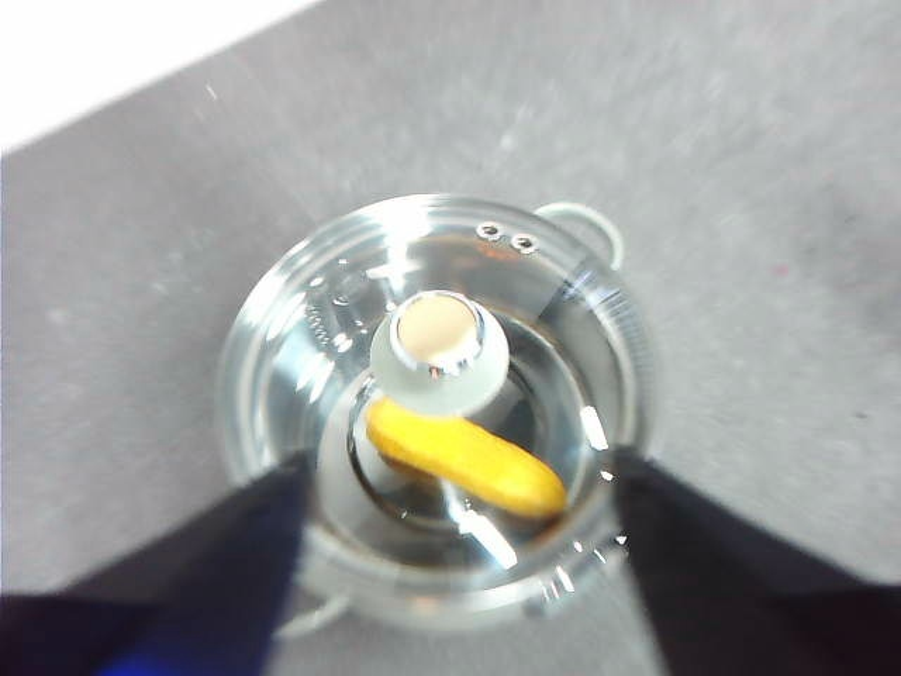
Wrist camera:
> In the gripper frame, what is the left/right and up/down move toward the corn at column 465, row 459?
right by 0.1 inches, then down by 5.1 inches
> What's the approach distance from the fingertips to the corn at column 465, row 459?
~8.8 inches
